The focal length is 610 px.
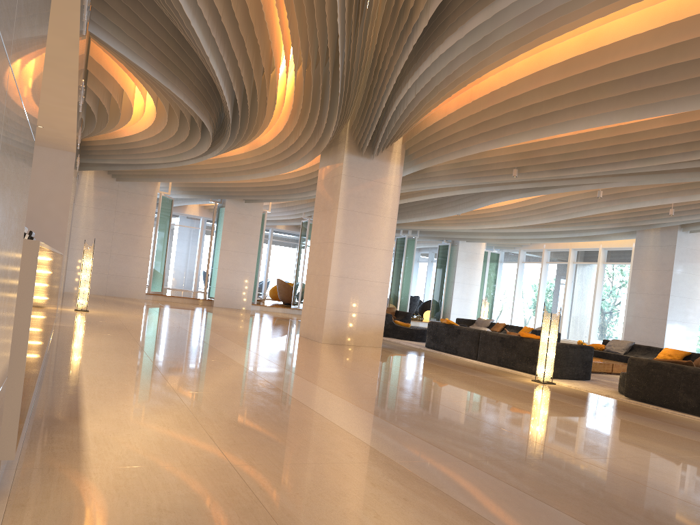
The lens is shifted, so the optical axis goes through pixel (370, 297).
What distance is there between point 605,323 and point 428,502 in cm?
1888

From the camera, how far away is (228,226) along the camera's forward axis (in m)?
19.8

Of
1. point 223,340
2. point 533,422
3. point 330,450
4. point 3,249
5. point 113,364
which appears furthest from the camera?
point 223,340

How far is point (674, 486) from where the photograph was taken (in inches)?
154

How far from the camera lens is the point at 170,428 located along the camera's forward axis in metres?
3.83

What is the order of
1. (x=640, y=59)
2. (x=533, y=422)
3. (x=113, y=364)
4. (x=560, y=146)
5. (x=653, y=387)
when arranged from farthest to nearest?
(x=560, y=146) > (x=653, y=387) > (x=640, y=59) > (x=113, y=364) > (x=533, y=422)

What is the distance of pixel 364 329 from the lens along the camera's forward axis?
11.5 m

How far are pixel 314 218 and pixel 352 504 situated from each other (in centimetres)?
970

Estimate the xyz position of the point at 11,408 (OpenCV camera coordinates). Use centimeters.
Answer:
(-146, 45, 246)

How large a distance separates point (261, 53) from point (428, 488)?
6.27 metres

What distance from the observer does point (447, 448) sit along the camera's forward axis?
4.21 m

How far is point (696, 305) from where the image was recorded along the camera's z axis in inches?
618

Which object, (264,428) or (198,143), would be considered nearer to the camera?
(264,428)

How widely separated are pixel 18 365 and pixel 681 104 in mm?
7195

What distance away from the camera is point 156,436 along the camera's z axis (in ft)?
11.9

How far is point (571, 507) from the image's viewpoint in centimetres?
321

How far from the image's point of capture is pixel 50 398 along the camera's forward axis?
4274mm

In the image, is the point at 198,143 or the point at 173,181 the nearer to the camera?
the point at 198,143

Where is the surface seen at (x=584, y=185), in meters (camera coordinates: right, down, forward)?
(4.14, -2.17, 11.76)

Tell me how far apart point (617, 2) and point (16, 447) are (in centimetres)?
601

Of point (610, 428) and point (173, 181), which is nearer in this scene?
point (610, 428)

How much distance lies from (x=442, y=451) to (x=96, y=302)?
13.1 meters

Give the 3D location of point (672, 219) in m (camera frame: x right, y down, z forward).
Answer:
(6.99, -1.82, 14.04)
